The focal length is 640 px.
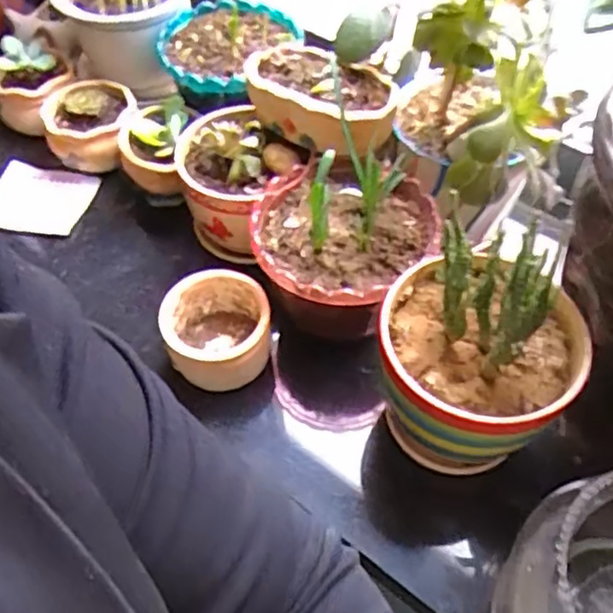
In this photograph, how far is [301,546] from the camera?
0.29 metres

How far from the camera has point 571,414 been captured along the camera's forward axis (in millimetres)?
523

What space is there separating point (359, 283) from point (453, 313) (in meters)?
0.09

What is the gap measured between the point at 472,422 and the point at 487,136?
0.20 m

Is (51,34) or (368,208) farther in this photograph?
(51,34)

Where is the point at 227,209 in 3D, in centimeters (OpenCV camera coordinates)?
(-6.8, -8.4, 55.4)

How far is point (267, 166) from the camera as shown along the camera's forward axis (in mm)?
570

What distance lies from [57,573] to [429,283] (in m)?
0.35

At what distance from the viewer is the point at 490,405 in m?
0.42

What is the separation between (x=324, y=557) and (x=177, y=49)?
0.55m

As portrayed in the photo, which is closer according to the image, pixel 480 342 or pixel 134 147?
pixel 480 342

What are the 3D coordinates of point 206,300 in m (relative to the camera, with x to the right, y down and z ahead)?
(-0.090, -0.006, 0.573)

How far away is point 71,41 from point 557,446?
68.2 centimetres

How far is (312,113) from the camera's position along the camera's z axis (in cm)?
53.1

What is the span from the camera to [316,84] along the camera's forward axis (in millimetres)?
545

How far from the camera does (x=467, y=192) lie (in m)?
0.51

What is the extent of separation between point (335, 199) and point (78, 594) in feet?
1.29

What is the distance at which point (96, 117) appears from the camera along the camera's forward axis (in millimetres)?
672

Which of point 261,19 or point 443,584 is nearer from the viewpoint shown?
point 443,584

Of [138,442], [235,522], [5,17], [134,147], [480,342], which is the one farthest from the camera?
[5,17]

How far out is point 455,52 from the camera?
47.0 centimetres

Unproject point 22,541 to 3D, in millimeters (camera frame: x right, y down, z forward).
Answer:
(-74, 62, 168)

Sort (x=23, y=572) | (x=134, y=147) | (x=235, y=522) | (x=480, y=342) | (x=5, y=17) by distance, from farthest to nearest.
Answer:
1. (x=5, y=17)
2. (x=134, y=147)
3. (x=480, y=342)
4. (x=235, y=522)
5. (x=23, y=572)
